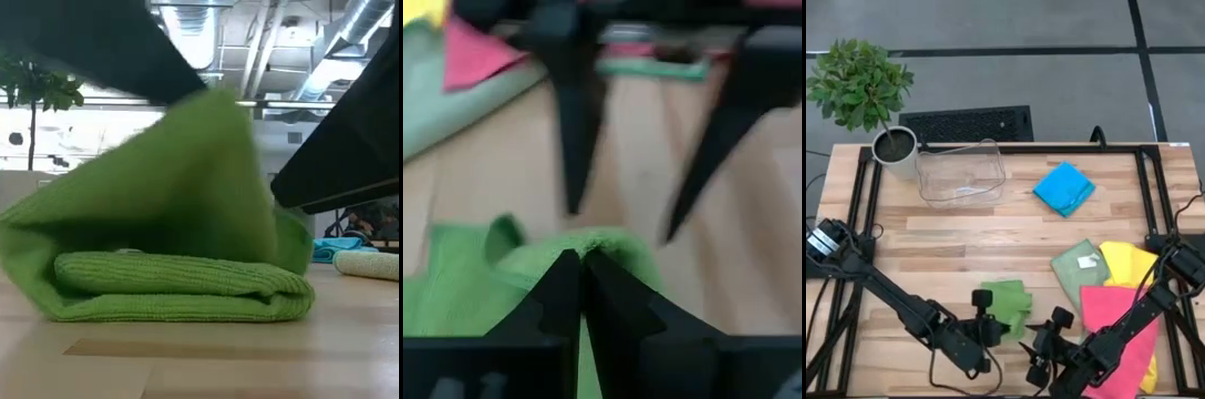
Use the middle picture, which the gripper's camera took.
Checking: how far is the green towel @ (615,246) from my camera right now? roughly 123 mm
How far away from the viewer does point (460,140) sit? roughly 273 mm
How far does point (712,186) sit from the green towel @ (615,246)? roughly 119 mm
